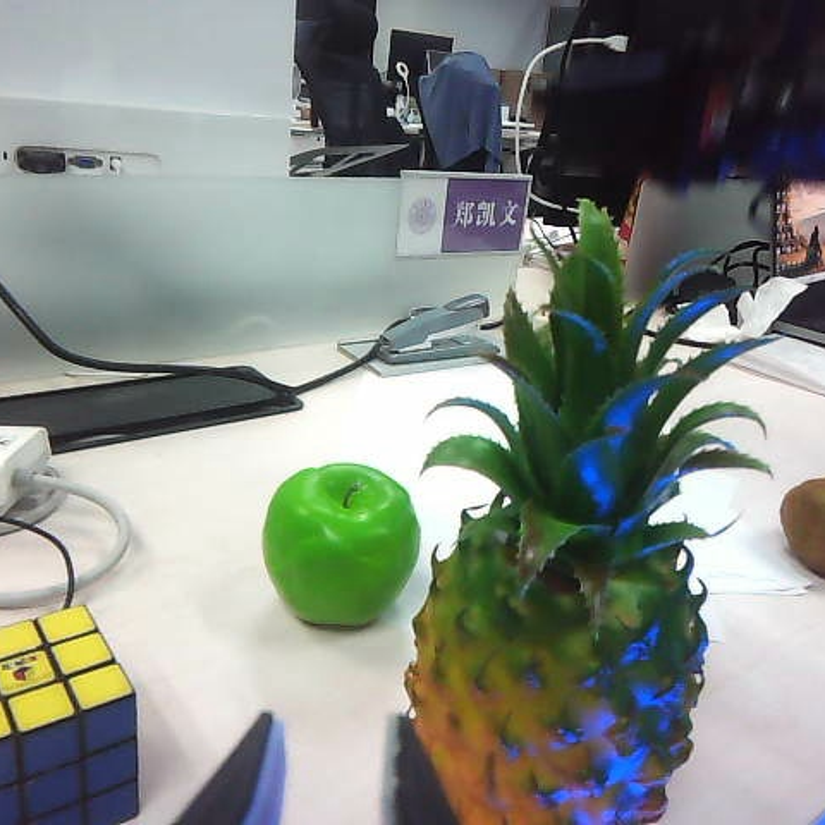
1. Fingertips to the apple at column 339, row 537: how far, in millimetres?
269mm
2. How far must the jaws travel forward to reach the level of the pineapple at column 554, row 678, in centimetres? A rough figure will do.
10cm
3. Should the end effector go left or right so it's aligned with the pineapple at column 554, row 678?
Right
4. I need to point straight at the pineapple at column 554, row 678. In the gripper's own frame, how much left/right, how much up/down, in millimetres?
52mm right, 106mm down
